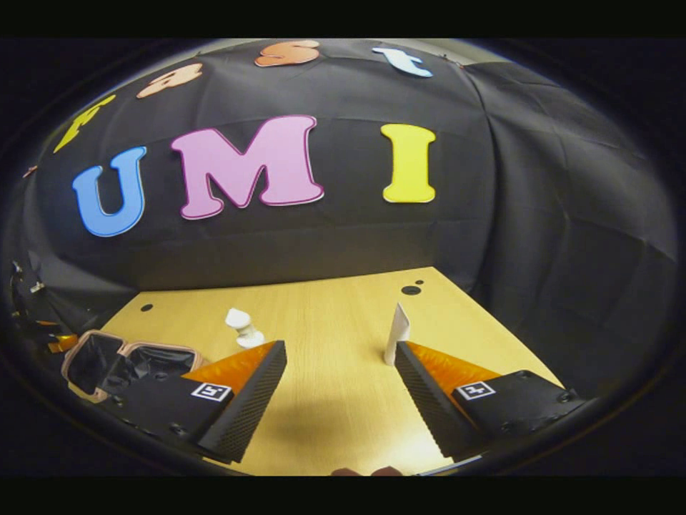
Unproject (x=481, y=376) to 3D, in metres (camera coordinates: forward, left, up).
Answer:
(0.075, -0.074, -0.067)

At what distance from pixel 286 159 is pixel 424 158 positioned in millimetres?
391

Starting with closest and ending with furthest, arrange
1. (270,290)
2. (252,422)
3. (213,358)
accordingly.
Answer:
(252,422) → (213,358) → (270,290)

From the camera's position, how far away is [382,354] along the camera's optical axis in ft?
1.240

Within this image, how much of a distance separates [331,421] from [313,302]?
0.383 meters

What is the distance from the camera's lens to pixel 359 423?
0.228 meters

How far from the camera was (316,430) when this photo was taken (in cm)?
21.5

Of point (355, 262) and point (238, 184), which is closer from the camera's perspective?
point (238, 184)

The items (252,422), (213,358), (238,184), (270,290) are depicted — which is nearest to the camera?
(252,422)

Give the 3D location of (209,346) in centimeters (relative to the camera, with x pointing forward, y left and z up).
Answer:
(40.8, 32.9, -24.1)

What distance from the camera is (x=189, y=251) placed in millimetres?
564

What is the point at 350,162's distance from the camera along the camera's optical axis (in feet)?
1.710

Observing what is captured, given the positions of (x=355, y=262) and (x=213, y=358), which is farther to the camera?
(x=355, y=262)

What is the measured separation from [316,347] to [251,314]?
0.779 feet

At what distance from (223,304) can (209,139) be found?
0.575 m

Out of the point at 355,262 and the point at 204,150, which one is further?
the point at 355,262

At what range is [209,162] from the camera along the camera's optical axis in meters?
0.438

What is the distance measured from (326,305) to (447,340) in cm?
32.8

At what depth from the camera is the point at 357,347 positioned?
0.404m

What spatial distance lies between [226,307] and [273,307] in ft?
0.515

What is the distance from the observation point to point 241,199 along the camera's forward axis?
0.520 metres

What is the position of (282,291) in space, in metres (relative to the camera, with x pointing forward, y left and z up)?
(0.651, 0.188, -0.118)

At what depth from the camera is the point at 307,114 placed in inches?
16.89
